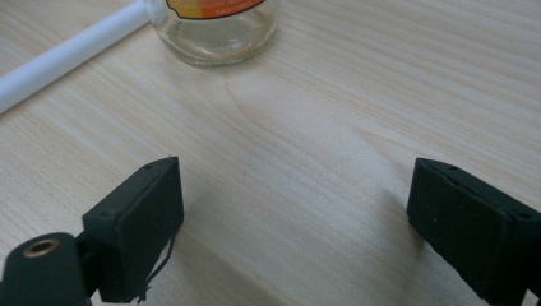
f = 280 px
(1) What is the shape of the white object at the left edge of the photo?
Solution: A long, straight rod
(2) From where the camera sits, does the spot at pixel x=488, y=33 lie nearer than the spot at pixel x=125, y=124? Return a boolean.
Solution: false
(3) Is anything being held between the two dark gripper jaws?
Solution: No, nothing is held.
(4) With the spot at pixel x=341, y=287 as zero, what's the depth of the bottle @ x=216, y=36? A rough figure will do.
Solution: The bottle @ x=216, y=36 sits 3cm further back.
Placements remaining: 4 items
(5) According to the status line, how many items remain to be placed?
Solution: There are 4 items remaining to be placed.
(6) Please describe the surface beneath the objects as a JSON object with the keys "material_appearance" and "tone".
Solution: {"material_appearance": "wood grain", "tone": "light"}
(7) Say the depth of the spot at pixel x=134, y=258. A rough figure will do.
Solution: I'd say 6cm.
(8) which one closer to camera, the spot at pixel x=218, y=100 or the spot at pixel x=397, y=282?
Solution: The spot at pixel x=397, y=282 is in front.
